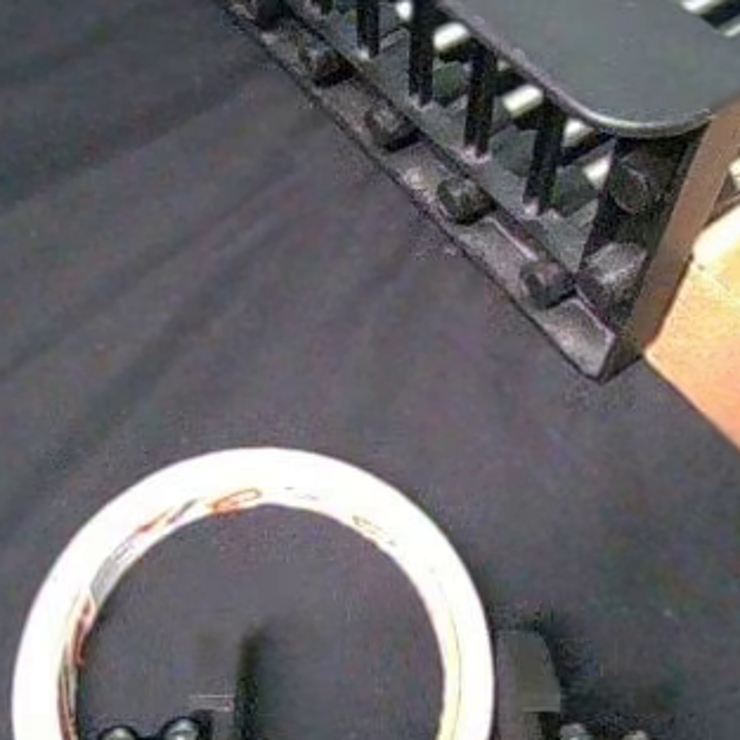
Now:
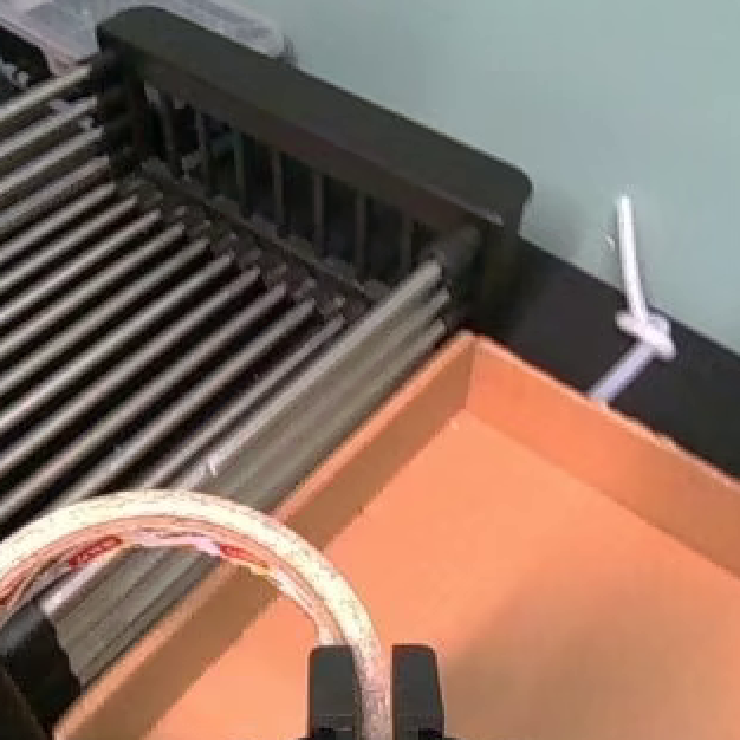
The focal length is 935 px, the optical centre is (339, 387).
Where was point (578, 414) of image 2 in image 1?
out of view
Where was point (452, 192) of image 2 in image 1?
out of view
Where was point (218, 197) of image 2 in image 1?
out of view
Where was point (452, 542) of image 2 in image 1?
out of view
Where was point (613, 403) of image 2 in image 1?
out of view
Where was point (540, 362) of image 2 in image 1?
out of view
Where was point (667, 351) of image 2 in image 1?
out of view
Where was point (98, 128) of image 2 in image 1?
out of view
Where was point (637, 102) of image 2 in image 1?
out of view
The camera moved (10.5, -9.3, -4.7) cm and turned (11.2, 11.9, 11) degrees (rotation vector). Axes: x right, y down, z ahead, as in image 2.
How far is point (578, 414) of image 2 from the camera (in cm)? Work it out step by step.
Match in image 1: out of view, so can't triangulate
Depth by eye ≈ 33.1 cm
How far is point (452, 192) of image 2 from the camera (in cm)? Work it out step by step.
Match in image 1: out of view, so can't triangulate
Depth by eye ≈ 32.6 cm
